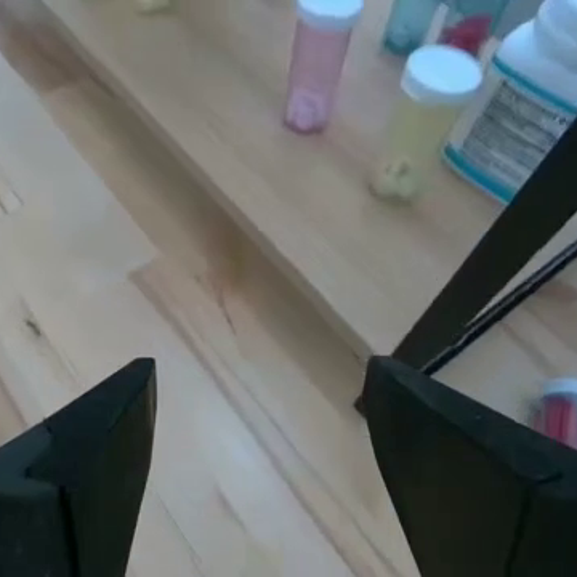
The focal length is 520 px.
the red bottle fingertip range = 17.4 centimetres
